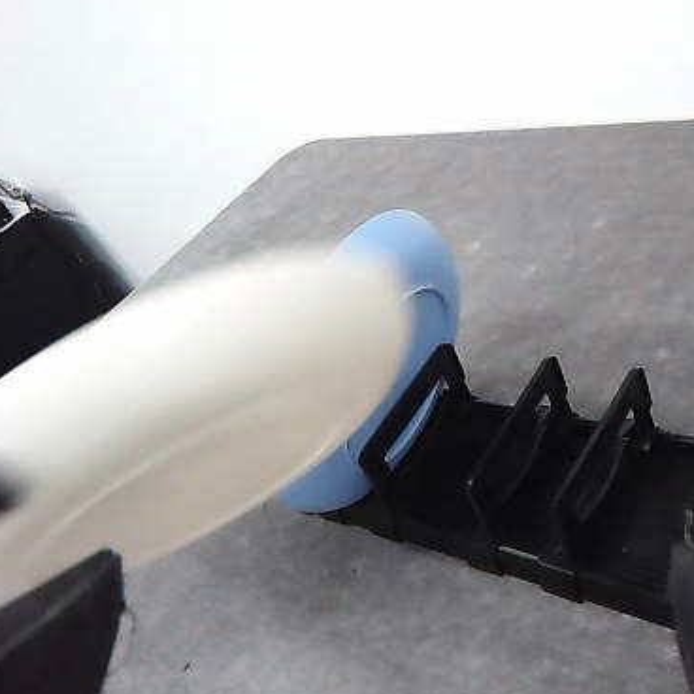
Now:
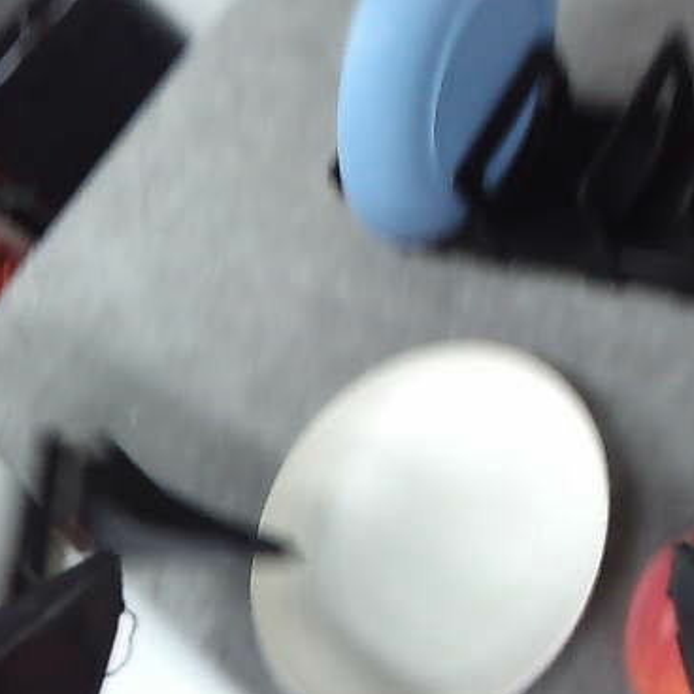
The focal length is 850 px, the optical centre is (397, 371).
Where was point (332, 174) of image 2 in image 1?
hidden
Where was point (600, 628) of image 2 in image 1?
out of view
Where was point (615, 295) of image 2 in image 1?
[494, 578]
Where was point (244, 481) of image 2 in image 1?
out of view
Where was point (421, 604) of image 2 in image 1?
out of view
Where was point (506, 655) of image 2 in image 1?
out of view
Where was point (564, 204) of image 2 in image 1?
[454, 488]
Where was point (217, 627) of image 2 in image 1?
out of view
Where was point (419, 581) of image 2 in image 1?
out of view
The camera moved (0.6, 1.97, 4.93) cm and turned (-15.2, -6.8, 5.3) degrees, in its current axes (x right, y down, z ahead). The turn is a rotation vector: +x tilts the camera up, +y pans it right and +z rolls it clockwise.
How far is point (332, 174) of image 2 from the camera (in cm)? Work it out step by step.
Match in image 1: hidden, so can't triangulate
Depth by eye ~ 50.4 cm
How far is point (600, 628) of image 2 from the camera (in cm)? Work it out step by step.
Match in image 1: out of view, so can't triangulate
Depth by eye ~ 36.8 cm
